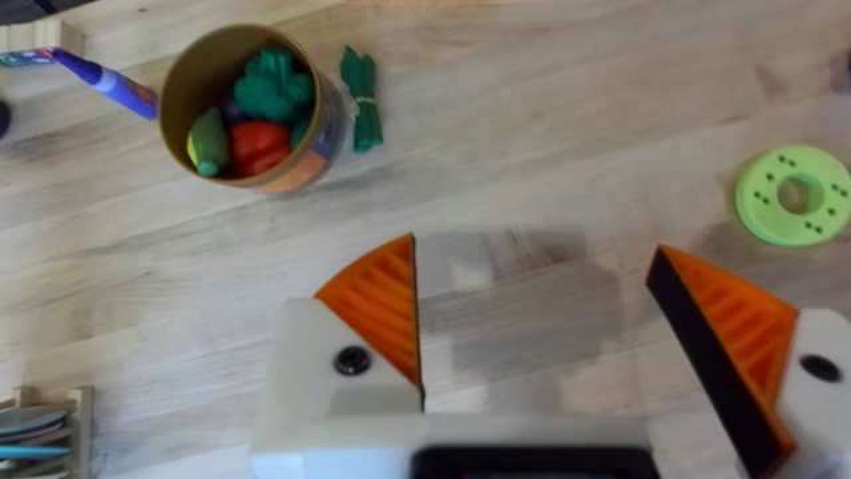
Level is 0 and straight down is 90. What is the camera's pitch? 82 deg
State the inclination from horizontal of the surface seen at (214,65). 79 deg
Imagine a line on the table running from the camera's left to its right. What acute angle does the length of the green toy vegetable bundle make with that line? 84 deg
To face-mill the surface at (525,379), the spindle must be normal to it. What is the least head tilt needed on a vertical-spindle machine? 0 deg
